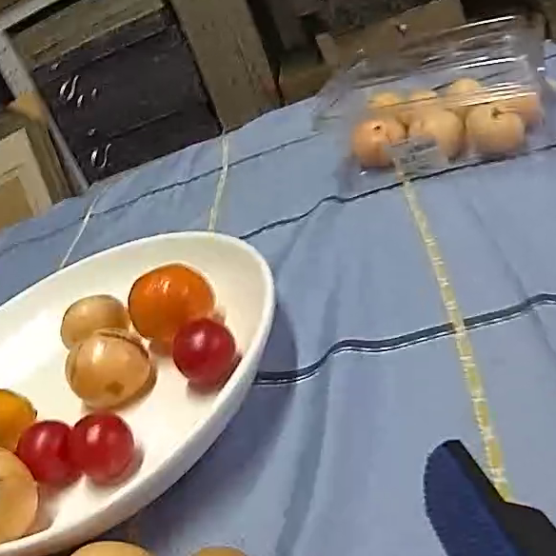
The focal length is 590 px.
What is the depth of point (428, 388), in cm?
23.3
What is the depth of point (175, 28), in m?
1.279
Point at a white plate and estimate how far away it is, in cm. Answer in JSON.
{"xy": [12, 349], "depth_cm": 39.8}
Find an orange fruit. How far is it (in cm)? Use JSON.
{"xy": [166, 298], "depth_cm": 30.6}
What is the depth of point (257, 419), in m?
0.264
